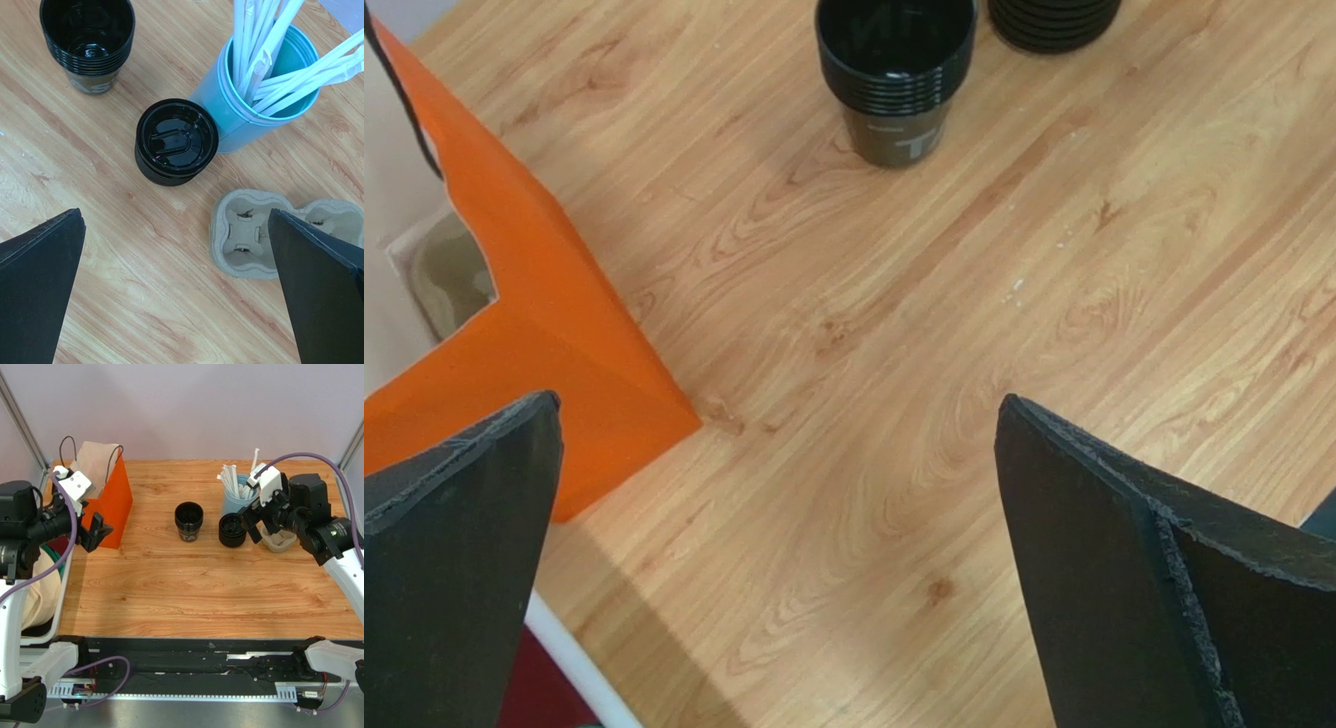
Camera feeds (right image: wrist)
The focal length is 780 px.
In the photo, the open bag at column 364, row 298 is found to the left of the gripper.
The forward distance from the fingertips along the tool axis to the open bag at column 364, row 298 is 8 in.
